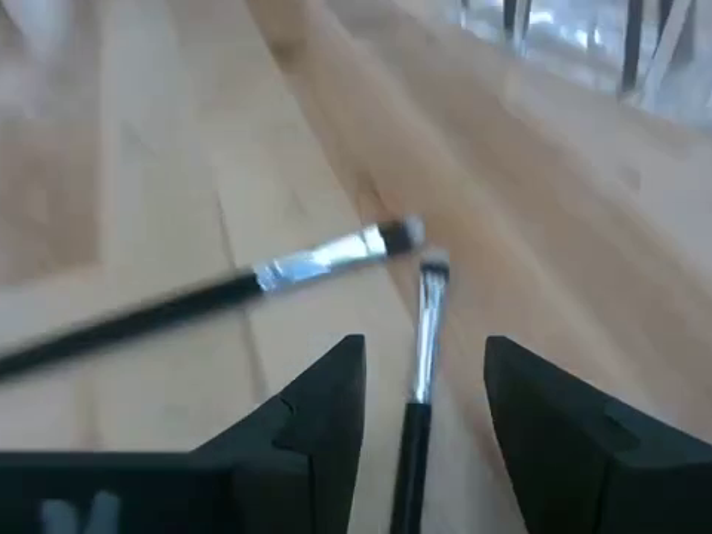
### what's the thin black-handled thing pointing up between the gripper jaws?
It's a small brush with a shiny metal band near its tip.

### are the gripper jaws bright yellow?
No, the gripper jaws are black.

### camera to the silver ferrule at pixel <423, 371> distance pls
12.9 cm

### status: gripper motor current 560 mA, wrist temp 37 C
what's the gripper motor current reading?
The gripper motor current is 560 mA.

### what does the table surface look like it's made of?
The surface looks like it's made of light wood.

